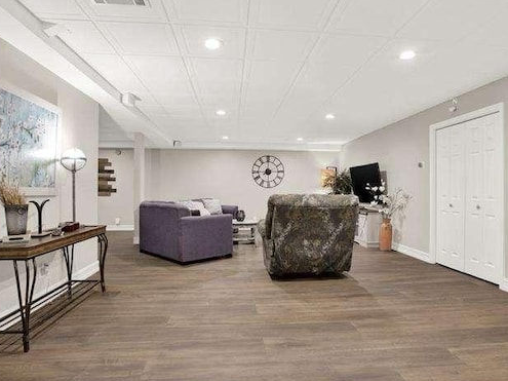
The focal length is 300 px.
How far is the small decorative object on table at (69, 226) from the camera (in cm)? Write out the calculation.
Opposite edges: (59, 227), (80, 225)
Physical size ≈ 20.6 cm
Size in pixels = √((80 − 59)² + (227 − 225)²) = 21 px
Depth = focal length × physical size ÷ size in pixels = 300 × 20.6 ÷ 21 = 294.3 cm
